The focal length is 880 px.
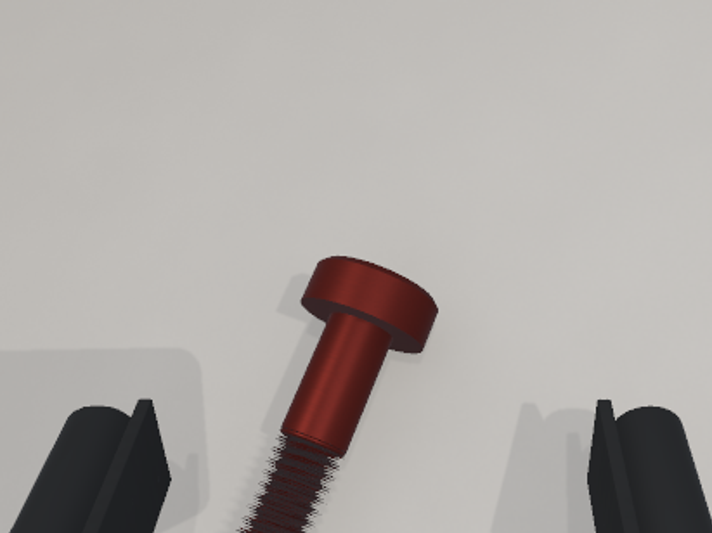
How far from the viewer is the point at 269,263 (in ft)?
0.592

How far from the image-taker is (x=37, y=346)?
192 mm

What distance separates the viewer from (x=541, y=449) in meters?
0.146

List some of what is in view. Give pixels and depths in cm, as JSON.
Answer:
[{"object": "bolt", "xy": [317, 430], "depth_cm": 14.4}]

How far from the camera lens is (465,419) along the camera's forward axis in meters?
0.153

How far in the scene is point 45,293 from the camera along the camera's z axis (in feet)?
0.647

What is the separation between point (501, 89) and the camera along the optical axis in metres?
0.178
